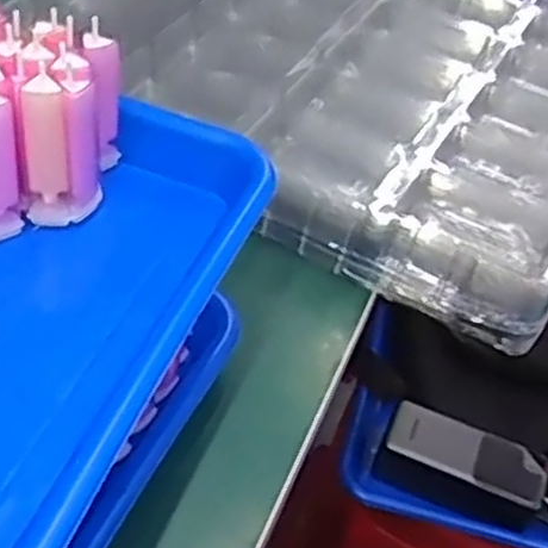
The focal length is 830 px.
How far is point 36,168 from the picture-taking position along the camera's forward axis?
348 mm

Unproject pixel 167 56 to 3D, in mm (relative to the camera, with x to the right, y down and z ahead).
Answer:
(-72, -145, 554)

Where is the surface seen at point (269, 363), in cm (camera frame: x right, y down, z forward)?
(-0.3, 5.7, 52.2)

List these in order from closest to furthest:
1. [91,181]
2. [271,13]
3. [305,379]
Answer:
1. [91,181]
2. [305,379]
3. [271,13]

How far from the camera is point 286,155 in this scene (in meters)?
0.529

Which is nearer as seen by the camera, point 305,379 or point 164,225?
point 164,225

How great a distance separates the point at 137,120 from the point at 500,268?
202mm

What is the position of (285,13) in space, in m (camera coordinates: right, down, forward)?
(0.007, -0.191, 0.617)

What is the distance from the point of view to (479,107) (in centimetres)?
56.5

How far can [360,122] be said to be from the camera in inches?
21.86

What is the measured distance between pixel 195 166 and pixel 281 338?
0.525ft

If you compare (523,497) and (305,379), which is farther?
(523,497)

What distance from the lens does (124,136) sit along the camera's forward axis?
1.304 ft

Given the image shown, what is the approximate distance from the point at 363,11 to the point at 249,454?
323 millimetres

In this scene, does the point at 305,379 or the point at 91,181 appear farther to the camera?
the point at 305,379

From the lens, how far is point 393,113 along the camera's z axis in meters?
0.555

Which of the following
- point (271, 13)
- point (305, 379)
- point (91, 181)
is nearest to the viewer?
point (91, 181)

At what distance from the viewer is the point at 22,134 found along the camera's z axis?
33.9 centimetres

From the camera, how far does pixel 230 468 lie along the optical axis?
538mm

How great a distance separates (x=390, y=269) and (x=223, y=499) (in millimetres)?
198

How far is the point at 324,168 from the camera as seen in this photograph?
520 millimetres

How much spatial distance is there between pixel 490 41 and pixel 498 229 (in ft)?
0.655

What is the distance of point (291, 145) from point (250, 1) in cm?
16.0
